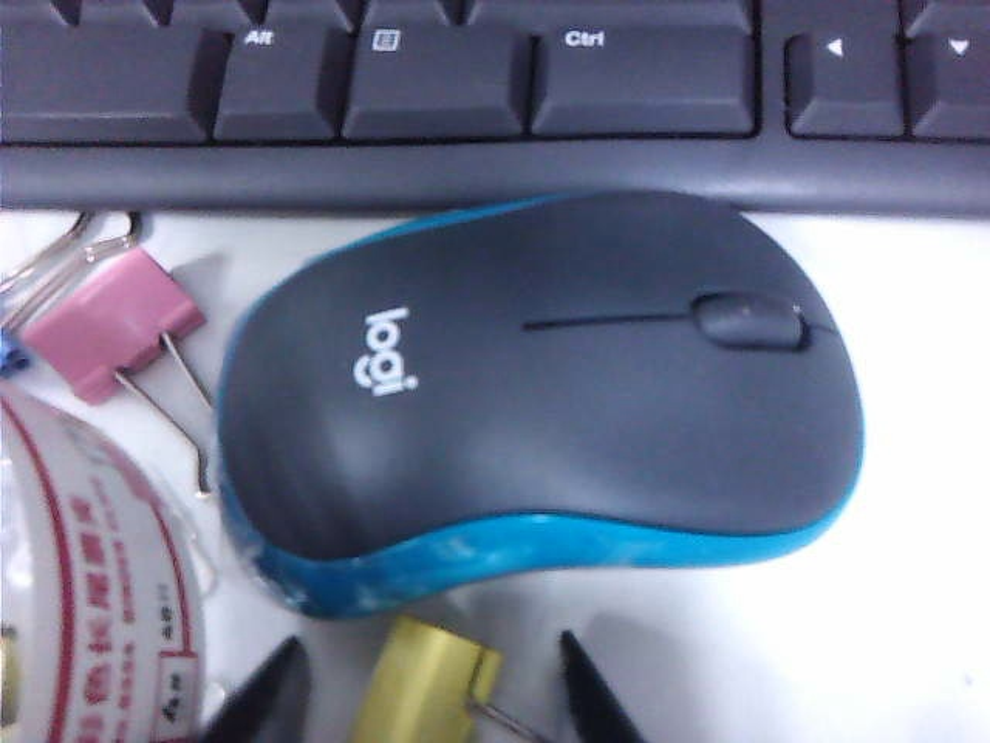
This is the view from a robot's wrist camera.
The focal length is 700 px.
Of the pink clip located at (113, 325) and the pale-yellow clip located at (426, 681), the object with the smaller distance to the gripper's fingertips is the pale-yellow clip.
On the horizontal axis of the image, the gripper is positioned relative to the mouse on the left.
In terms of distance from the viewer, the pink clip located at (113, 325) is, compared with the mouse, farther.
